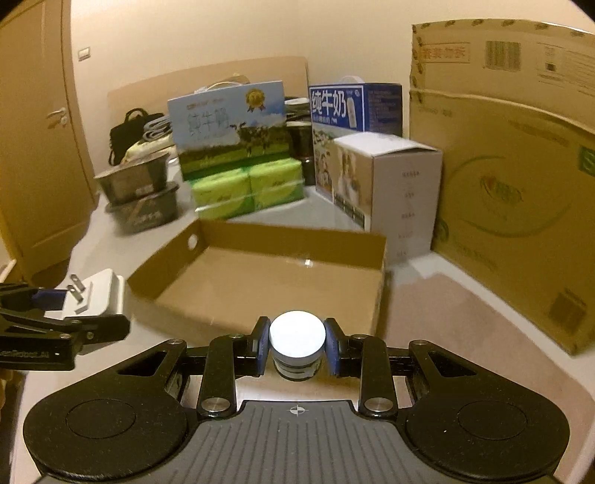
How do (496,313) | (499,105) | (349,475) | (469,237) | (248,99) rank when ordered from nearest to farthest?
1. (349,475)
2. (499,105)
3. (496,313)
4. (469,237)
5. (248,99)

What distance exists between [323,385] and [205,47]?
1867mm

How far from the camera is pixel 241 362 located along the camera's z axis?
0.317ft

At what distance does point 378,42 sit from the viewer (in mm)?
1011

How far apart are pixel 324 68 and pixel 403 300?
5.536 ft

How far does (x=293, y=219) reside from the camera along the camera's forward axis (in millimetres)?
598

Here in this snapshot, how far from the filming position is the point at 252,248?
48.6 centimetres

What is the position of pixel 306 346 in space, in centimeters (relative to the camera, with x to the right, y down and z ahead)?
(0.5, 4.0, 12.0)

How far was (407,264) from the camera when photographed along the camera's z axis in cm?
43.2

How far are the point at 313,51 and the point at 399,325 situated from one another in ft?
6.080

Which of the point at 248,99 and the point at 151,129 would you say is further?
the point at 151,129

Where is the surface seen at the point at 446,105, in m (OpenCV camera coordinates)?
(0.222, -0.225, 0.324)

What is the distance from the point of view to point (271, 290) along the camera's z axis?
409mm

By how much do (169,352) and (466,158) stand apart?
417mm

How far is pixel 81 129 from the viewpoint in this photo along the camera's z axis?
3.971 ft

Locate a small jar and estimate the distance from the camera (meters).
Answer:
(296, 341), 0.123 meters

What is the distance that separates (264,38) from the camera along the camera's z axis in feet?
4.592

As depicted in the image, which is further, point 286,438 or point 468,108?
point 468,108
